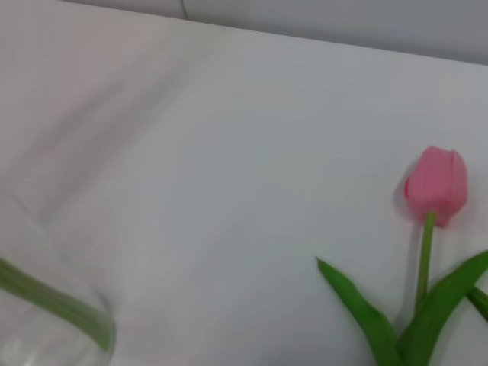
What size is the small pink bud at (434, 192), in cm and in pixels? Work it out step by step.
True size ≈ 4.9 cm
Endpoints: (418, 219), (458, 154)
Size in pixels = √((458 − 418)² + (219 − 154)²) = 76 px
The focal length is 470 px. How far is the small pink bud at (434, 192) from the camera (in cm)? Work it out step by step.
Depth = focal length × true size ÷ size in pixels = 470 × 4.9 ÷ 76 = 30.3 cm
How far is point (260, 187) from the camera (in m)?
0.36
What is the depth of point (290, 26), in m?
0.47
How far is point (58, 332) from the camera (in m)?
0.32
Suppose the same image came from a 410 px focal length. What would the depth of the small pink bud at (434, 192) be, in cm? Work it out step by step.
Depth = focal length × true size ÷ size in pixels = 410 × 4.9 ÷ 76 = 26.4 cm
